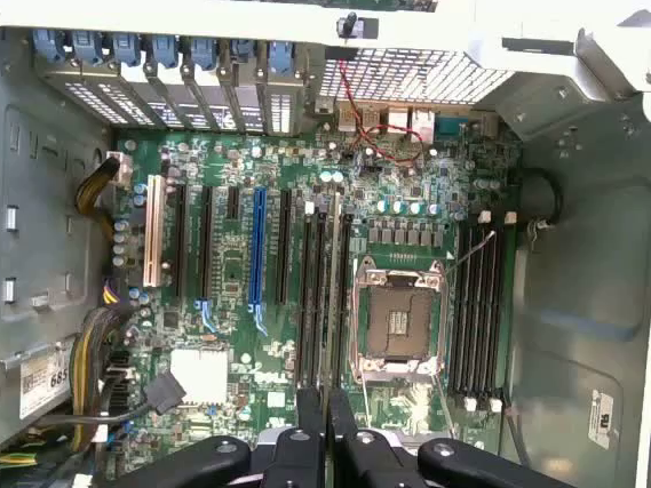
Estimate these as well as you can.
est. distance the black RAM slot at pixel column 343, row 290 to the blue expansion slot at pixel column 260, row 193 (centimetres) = 10.0
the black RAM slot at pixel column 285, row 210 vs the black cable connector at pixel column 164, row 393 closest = black cable connector
